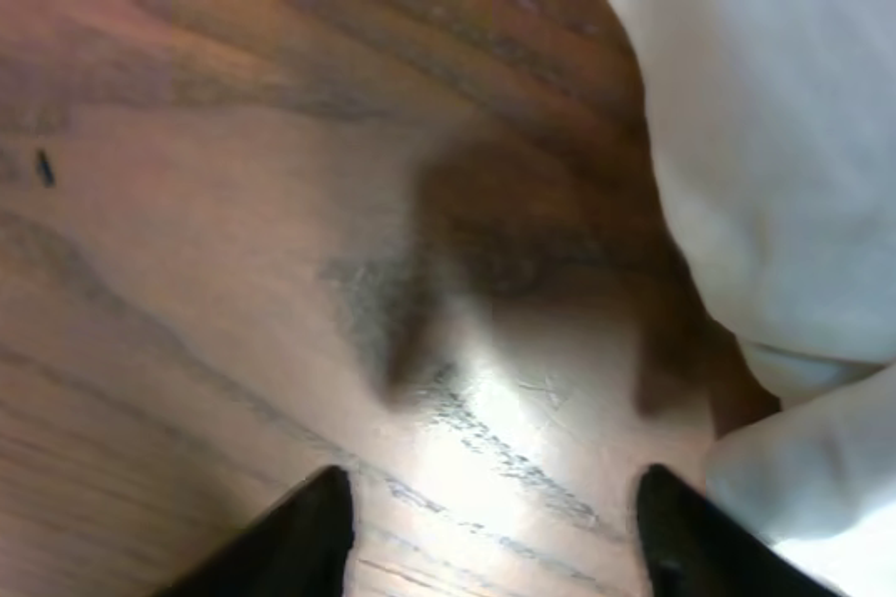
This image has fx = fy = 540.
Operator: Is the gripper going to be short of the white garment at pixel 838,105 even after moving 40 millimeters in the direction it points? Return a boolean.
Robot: false
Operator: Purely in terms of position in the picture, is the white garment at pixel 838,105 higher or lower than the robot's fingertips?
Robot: higher
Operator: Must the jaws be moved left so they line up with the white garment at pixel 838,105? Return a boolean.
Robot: false
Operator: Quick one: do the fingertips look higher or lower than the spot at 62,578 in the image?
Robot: higher
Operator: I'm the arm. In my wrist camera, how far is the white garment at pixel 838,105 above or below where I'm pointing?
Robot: 63 millimeters up
